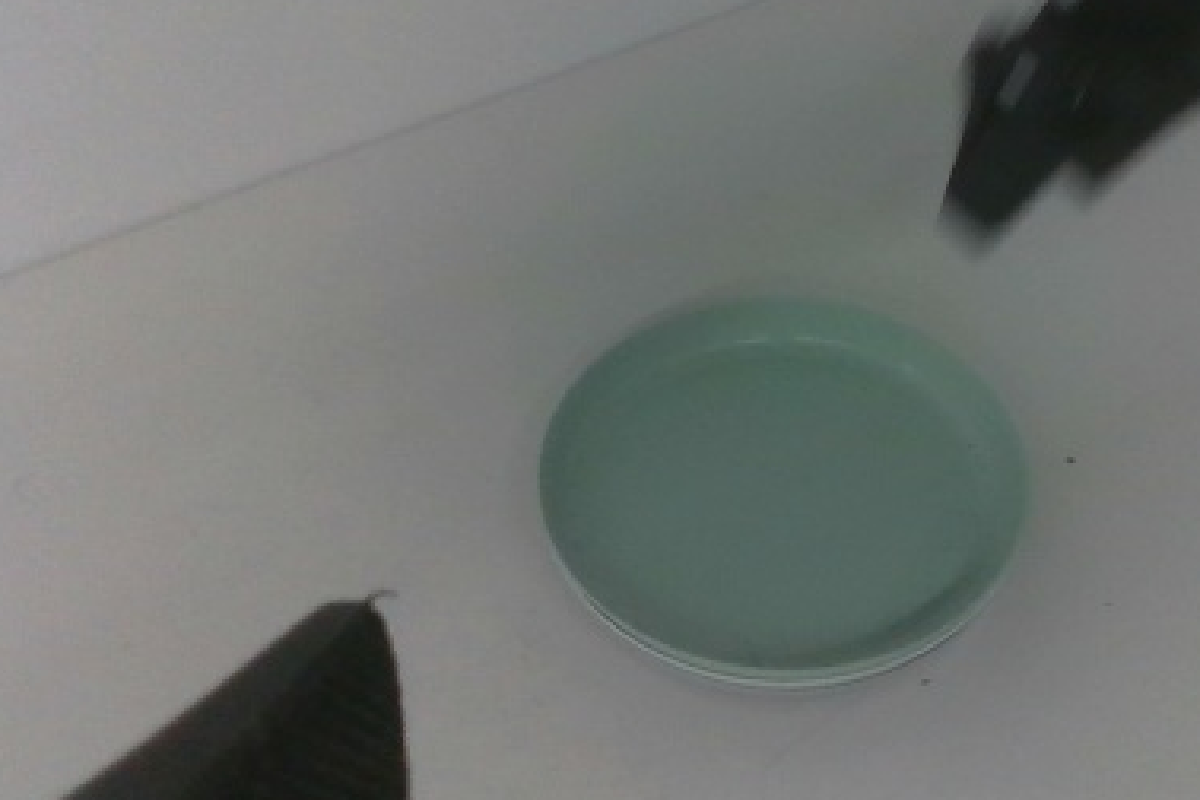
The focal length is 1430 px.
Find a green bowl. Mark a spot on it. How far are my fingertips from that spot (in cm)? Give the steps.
Where the fingertips would meet: pixel (851, 679), depth ≈ 11.9 cm
Green bowl: pixel (779, 449), depth ≈ 58.1 cm
Forward = object depth - fingertip depth = 58.1 - 11.9 = 46.2 cm
Right of the fingertips ≈ -1.5 cm
Down from the fingertips ≈ 1.8 cm
Distance = sqrt(forward^2 + right^2 + down^2) = sqrt(46.2^2 + (-1.5)^2 + 1.8^2) = 46.3 cm
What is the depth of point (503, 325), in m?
0.628
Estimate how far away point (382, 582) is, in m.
0.535
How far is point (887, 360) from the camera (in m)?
0.608
